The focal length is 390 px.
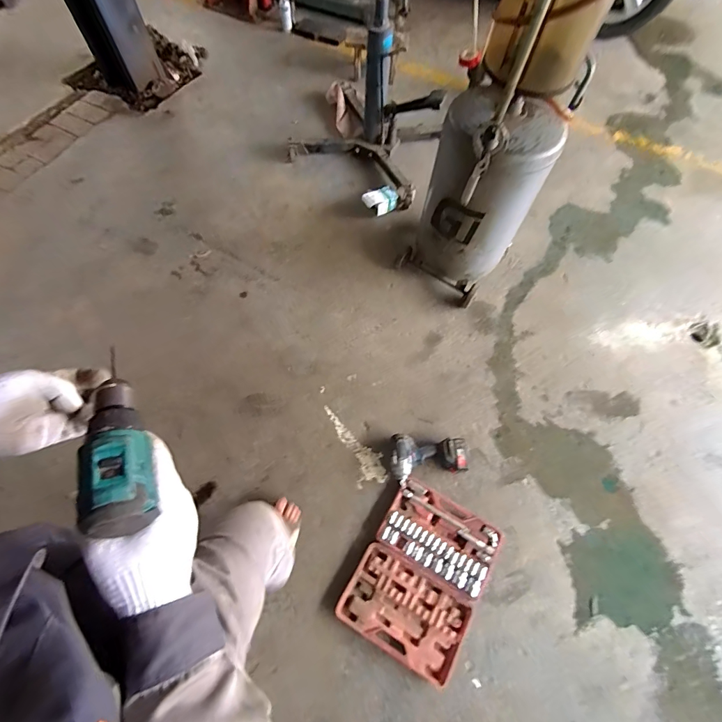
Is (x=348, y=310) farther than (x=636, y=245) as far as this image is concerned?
No

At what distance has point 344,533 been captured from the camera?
1.320 metres

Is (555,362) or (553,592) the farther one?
(555,362)

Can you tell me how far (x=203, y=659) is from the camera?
0.324m

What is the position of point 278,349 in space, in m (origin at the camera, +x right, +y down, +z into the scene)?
(-0.341, -0.048, 1.604)

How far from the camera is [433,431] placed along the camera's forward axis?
1.467m

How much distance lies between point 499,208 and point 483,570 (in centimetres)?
119.3

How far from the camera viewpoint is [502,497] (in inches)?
54.59

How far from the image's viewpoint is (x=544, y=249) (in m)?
1.867

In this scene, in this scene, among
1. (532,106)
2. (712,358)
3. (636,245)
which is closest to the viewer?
(532,106)

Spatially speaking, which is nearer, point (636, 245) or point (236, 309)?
point (236, 309)

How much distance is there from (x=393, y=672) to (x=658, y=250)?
6.915ft

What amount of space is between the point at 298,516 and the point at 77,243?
1674 millimetres

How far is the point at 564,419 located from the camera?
59.75 inches

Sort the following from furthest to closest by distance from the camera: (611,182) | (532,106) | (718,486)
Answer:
(611,182)
(718,486)
(532,106)

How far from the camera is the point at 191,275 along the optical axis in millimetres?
1731

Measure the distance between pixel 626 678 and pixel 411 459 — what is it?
900 mm

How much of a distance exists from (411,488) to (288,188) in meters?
1.539

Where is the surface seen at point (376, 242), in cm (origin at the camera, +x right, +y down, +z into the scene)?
(7.2, -54.9, 179.2)

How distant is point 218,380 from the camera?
5.026 feet

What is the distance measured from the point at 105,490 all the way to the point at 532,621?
55.12 inches

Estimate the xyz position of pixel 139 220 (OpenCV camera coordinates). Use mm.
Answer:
(-1057, -669, 1849)

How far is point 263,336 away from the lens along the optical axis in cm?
162.9
